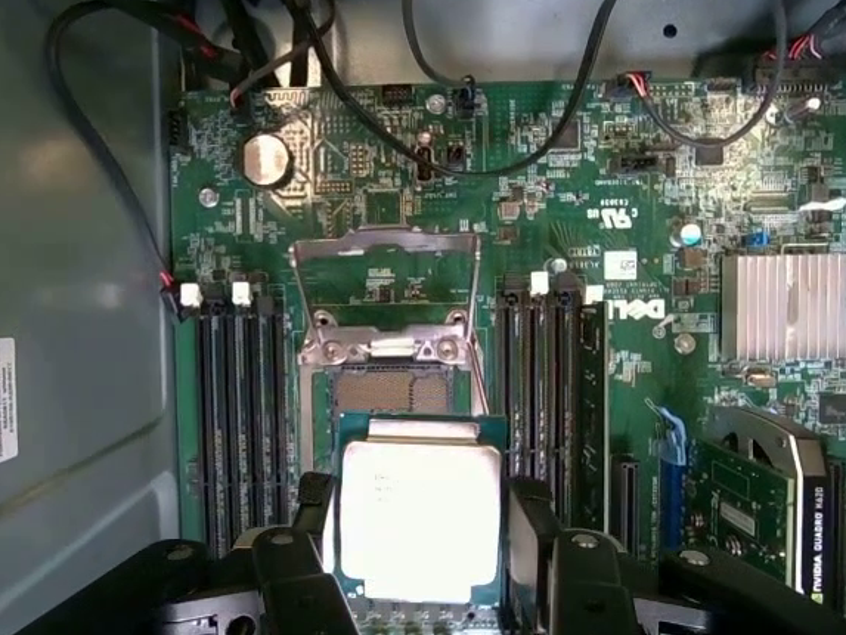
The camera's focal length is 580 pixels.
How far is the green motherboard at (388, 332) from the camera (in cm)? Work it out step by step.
Real size ≈ 22.8 cm
Endpoints: (177, 332), (747, 332)
Size in pixels = 747 − 177 = 570 px
Depth = focal length × real size / size in pixels = 580 × 22.8 / 570 = 23.2 cm
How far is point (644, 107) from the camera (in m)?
0.218
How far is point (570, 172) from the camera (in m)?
0.235
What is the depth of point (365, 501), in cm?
14.2
